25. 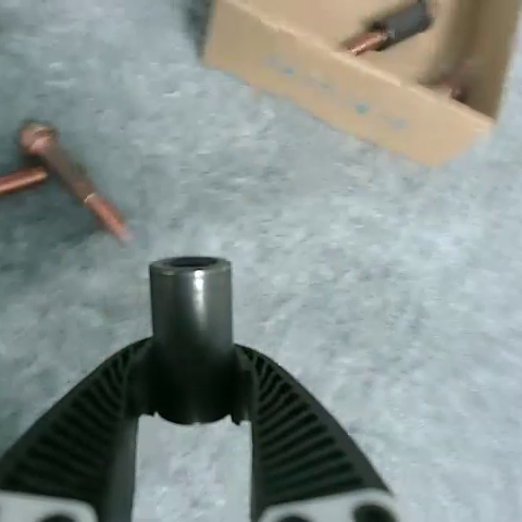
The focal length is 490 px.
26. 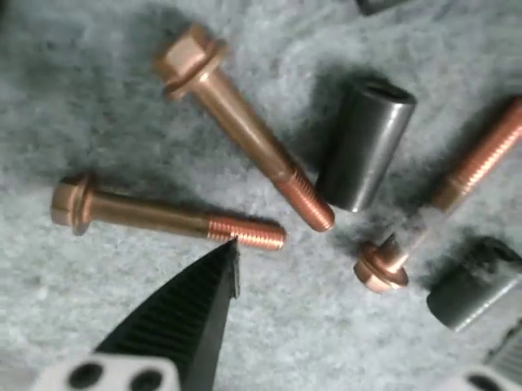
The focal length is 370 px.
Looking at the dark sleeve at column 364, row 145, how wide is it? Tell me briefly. Somewhere near 1.6 centimetres.
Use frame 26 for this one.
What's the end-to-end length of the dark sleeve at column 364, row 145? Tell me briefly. Probably 3.6 centimetres.
